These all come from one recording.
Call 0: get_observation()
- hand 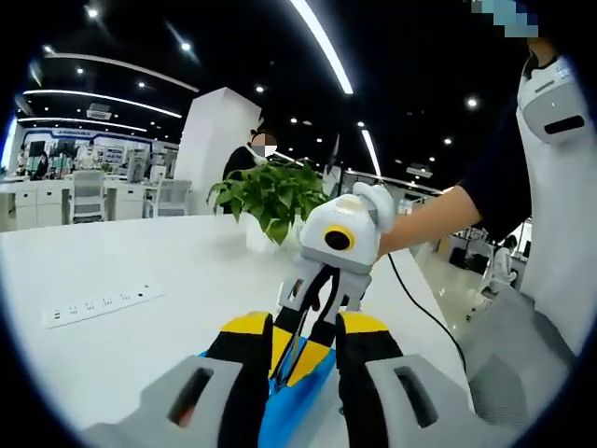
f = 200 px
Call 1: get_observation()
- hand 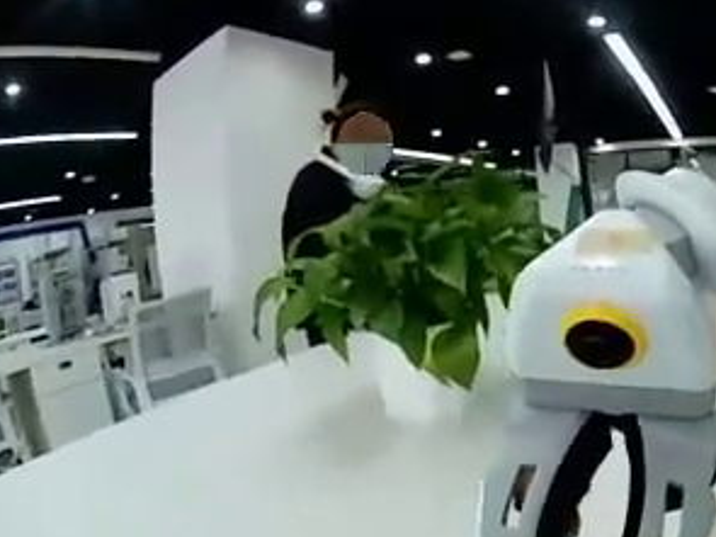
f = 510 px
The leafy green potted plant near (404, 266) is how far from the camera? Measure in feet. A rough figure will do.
2 feet
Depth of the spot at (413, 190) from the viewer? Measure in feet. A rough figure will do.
2 feet
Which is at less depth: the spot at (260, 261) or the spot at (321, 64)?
the spot at (260, 261)
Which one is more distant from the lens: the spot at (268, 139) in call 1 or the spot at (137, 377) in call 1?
the spot at (268, 139) in call 1
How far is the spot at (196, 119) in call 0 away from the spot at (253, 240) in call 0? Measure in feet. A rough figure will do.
11 feet
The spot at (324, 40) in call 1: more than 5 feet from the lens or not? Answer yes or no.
yes
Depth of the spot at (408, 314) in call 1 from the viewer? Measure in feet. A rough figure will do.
2 feet
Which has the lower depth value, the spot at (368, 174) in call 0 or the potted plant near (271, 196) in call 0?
the potted plant near (271, 196) in call 0
